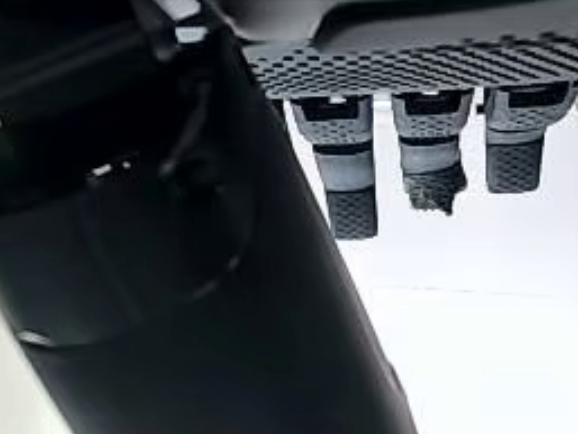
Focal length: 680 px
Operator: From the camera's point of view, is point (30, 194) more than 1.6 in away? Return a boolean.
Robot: true
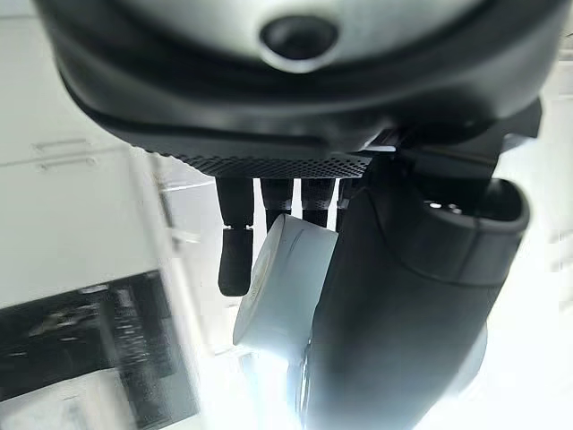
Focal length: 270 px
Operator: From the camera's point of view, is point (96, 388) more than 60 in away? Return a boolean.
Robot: false
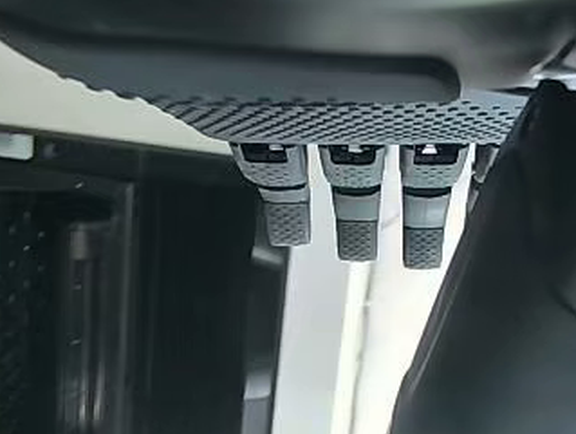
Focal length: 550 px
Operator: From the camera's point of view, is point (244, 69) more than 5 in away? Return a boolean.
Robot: false
